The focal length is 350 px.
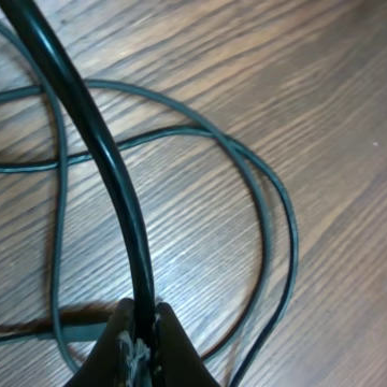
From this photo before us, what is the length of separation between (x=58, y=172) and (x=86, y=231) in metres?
0.033

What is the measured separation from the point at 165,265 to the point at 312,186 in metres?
0.110

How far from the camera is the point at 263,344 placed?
24.2 cm

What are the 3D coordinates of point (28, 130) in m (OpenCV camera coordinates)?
(-0.074, -0.028, 0.150)

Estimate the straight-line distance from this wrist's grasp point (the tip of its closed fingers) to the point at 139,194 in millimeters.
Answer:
94

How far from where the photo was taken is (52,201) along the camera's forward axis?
0.528ft

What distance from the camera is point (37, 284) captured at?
16.4cm

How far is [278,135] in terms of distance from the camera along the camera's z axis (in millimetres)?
216

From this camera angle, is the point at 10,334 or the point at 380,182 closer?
the point at 10,334

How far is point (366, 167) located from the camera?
0.257 meters

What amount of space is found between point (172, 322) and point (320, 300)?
21.4cm

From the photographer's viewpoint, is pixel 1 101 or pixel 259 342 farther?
pixel 259 342

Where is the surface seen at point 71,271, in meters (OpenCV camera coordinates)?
(-0.062, 0.040, 0.171)

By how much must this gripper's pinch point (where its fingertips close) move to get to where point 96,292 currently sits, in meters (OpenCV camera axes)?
(-0.039, 0.018, 0.086)

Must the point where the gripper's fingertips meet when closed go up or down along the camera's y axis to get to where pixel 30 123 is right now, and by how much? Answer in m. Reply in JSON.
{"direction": "up", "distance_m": 0.065}

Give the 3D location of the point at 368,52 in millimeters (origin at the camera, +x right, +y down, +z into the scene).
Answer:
(110, -90, 237)

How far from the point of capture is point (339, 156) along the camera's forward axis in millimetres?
243

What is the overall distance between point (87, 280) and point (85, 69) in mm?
105

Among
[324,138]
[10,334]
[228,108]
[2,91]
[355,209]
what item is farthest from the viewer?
[355,209]

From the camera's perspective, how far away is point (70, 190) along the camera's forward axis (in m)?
0.164

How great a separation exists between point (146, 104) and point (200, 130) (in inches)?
1.30

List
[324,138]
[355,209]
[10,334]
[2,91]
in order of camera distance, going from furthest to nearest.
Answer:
1. [355,209]
2. [324,138]
3. [10,334]
4. [2,91]

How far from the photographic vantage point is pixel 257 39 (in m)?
0.197

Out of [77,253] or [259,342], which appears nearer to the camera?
[77,253]

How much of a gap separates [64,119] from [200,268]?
0.113 meters

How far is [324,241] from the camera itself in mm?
252

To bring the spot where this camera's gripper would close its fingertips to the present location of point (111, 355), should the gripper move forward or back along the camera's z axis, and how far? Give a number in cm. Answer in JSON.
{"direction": "back", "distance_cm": 3.2}
